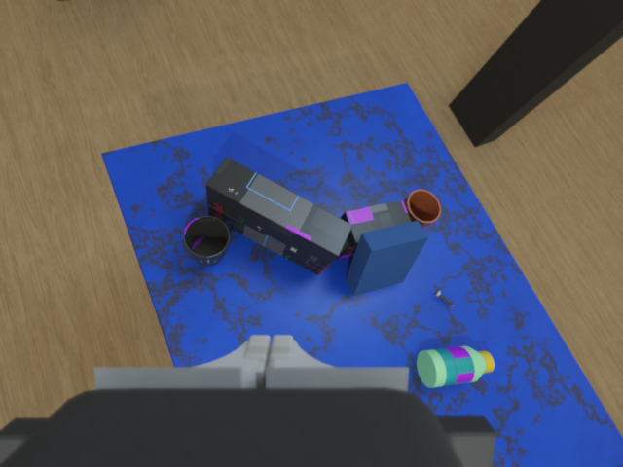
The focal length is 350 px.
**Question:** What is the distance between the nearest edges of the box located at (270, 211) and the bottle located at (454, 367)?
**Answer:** 7 in

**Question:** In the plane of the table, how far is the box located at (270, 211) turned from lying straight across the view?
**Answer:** 25 degrees

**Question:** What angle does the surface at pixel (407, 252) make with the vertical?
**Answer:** 21 degrees

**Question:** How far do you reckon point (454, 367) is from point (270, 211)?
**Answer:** 13 in

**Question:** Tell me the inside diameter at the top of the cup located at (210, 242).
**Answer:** 2 in

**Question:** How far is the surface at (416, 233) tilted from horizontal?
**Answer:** 21 degrees

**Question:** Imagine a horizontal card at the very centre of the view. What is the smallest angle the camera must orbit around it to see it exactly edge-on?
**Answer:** 66 degrees

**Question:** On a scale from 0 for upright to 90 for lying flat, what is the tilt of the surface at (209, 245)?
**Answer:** 90 degrees

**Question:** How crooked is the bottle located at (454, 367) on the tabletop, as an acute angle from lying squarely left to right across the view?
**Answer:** 6 degrees

